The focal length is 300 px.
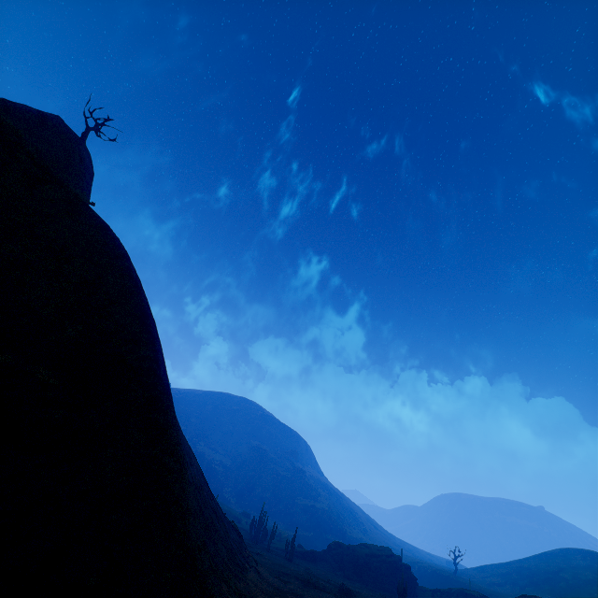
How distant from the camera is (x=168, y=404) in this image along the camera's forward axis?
10016 mm

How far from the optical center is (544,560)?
3051 inches

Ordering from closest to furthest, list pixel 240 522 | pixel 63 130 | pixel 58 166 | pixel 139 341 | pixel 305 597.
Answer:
pixel 139 341 → pixel 58 166 → pixel 63 130 → pixel 305 597 → pixel 240 522

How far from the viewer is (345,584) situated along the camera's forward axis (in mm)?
34094

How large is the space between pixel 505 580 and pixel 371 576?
54.9 meters

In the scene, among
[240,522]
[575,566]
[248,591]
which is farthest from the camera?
[575,566]

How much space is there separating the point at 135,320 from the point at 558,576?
348 feet

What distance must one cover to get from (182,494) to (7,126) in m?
13.9

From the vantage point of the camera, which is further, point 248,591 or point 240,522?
point 240,522

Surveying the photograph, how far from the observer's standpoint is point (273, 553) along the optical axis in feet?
142

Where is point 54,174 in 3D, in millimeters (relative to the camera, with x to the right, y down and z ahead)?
(-10055, -5133, 12305)

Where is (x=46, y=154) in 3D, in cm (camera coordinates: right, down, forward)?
(-1399, -799, 1655)

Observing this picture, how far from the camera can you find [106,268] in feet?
36.7

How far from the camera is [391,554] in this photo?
160 ft

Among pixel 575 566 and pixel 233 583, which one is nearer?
pixel 233 583

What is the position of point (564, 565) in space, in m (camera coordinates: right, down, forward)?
(64.12, 64.35, 72.12)

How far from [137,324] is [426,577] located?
9636cm

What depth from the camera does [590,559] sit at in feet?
250

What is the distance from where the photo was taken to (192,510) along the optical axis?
945 cm

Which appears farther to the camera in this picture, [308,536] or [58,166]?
[308,536]

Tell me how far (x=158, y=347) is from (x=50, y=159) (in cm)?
1401

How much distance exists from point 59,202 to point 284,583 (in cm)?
3159

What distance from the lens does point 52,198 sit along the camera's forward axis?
37.3 ft
